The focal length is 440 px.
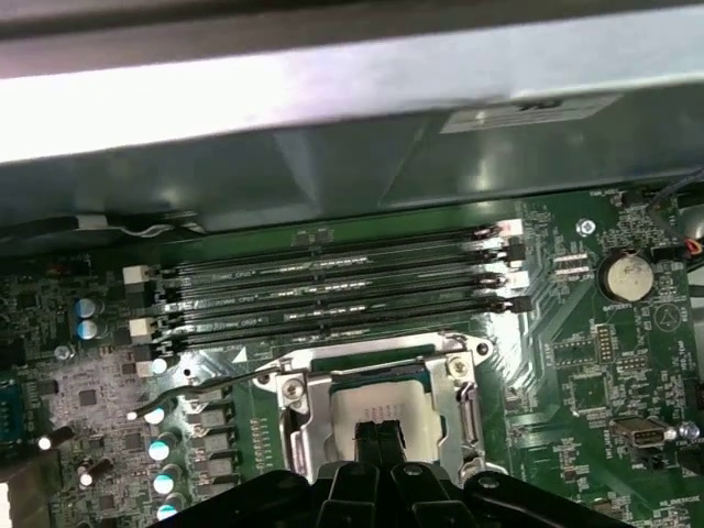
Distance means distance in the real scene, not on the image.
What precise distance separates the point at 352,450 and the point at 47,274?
0.486 ft

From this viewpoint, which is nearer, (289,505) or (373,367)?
(289,505)

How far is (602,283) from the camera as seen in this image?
0.617ft

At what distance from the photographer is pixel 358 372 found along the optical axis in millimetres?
183

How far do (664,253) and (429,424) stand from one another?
0.13m

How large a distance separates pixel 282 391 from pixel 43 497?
0.10m

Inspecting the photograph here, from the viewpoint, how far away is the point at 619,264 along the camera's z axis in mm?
185

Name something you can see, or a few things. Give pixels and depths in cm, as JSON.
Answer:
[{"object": "cpu", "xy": [366, 403], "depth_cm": 17.9}, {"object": "motherboard", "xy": [572, 352], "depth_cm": 19.0}]

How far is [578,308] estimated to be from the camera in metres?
0.19

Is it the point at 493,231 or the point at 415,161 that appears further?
the point at 493,231

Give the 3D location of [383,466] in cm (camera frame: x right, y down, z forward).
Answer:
(0.9, 5.5, 12.2)

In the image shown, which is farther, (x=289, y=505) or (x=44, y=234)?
(x=44, y=234)

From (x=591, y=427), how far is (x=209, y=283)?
0.18 metres

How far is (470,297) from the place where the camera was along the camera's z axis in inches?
7.32

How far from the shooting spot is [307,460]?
0.18m

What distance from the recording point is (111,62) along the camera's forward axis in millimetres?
36

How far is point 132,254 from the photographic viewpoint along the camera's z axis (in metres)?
0.18

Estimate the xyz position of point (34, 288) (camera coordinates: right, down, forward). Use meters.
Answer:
(-0.135, 0.008, 0.184)
